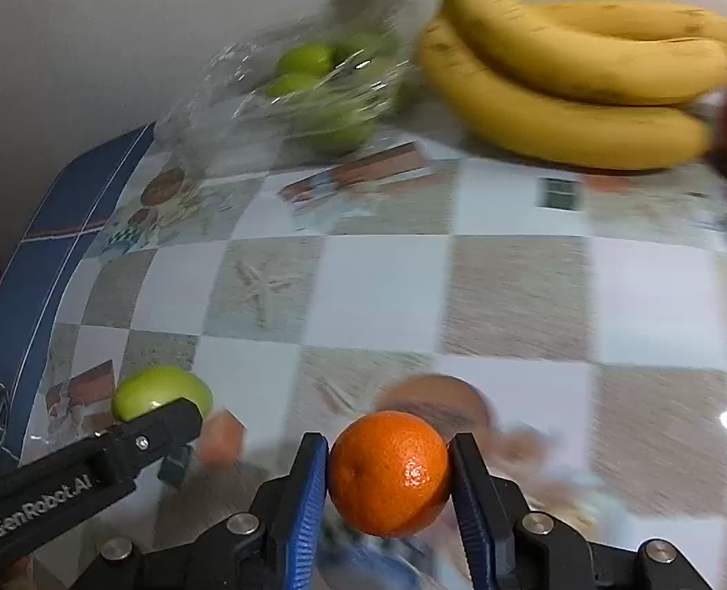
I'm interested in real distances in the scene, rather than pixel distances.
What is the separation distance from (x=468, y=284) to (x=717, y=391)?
122mm

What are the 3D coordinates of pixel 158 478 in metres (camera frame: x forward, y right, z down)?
(0.189, -0.111, 0.094)

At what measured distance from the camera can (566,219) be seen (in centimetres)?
18.5

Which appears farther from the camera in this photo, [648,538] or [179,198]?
[179,198]

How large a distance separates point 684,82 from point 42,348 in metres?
0.487

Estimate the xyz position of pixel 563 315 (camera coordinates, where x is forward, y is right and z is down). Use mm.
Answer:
(163, 84, 8)

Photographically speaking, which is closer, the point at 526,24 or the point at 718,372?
the point at 718,372

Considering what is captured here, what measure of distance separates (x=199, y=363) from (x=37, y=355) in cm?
21.2

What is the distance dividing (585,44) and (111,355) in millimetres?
332

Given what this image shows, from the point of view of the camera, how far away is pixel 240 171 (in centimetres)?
29.1

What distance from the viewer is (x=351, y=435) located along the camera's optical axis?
4.28 inches

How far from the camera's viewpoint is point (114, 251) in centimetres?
29.8

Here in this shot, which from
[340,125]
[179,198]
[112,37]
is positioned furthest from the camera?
[112,37]

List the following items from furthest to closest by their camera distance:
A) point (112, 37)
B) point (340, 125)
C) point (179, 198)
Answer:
point (112, 37)
point (179, 198)
point (340, 125)

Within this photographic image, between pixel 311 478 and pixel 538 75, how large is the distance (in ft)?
0.678

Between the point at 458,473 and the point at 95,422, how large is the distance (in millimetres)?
239

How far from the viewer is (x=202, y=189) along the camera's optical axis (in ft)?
0.973

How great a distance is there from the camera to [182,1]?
29.7 cm

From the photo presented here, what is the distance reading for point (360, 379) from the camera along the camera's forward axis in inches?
7.13

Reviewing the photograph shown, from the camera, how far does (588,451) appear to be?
13.5cm

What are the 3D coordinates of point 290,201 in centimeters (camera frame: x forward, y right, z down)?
(25.2, -4.5, -5.8)

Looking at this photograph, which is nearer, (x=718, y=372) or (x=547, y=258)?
(x=718, y=372)

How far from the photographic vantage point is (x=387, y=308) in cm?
19.3
